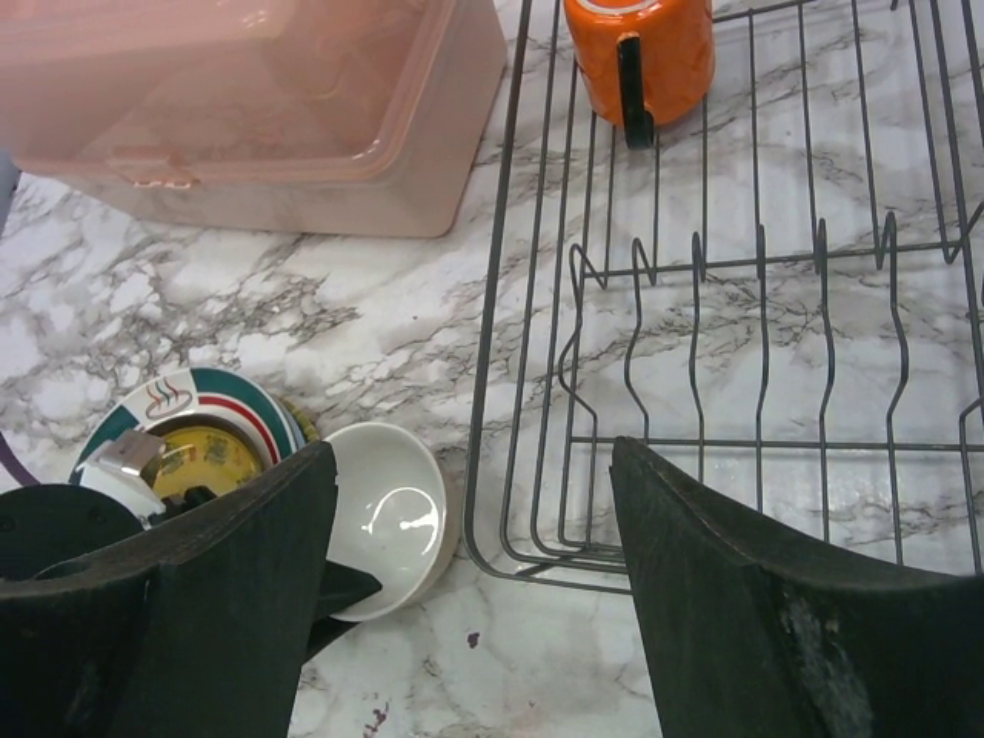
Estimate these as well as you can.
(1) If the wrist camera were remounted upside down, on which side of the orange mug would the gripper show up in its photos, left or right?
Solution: right
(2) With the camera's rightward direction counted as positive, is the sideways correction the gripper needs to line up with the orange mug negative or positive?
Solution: positive
